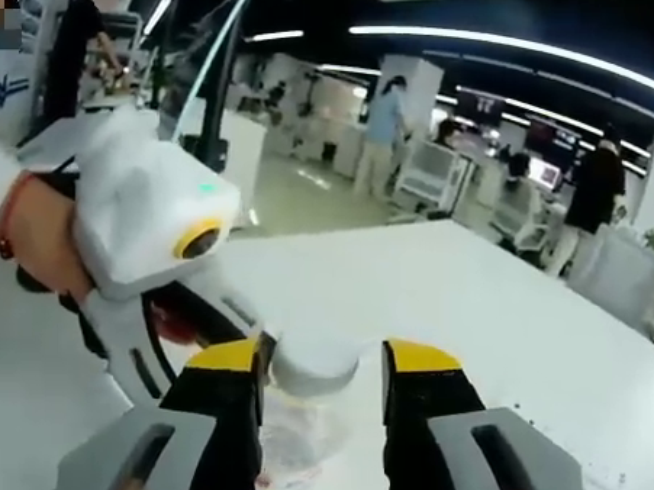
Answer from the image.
Does the spot at [260, 292] or the spot at [335, 147] sit farther from the camera? Answer in JSON. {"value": "spot at [335, 147]"}
Estimate depth: the spot at [429, 218]. (in m) Answer in JSON. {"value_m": 2.93}
Am I right that the spot at [321, 87] is closer to the camera than the spot at [399, 203], or not? Answer in JSON. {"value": false}
What distance is there between the spot at [429, 218] and the spot at [399, 203]? (in m) Answer in JSON. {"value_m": 0.40}
When you look at this picture and think about how far things are from the camera, which would you say is nearer, the spot at [387, 315] or the spot at [469, 83]? Answer in JSON. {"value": "spot at [387, 315]"}
How far off is the spot at [260, 292] from the spot at [469, 83]? (in m) Answer in JSON. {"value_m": 5.55}
